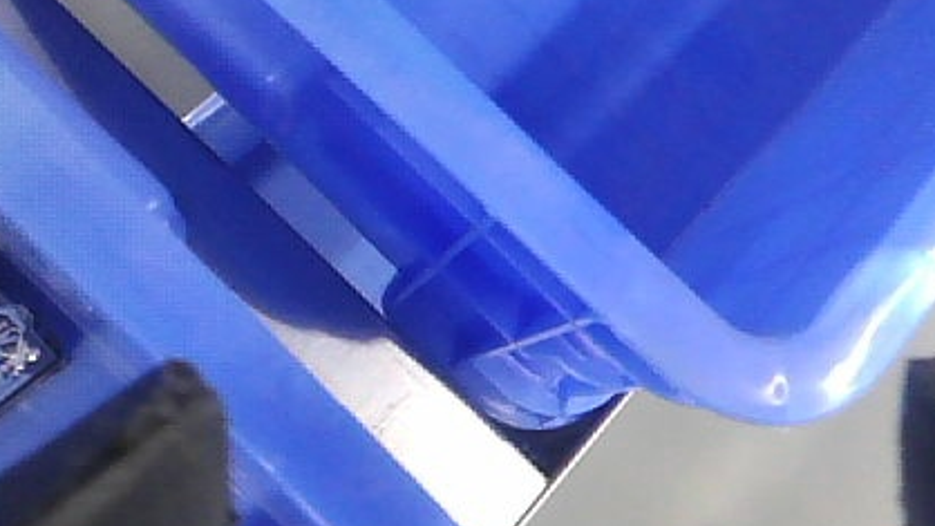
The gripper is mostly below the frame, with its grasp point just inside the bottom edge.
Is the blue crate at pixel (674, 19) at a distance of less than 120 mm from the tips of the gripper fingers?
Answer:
No.
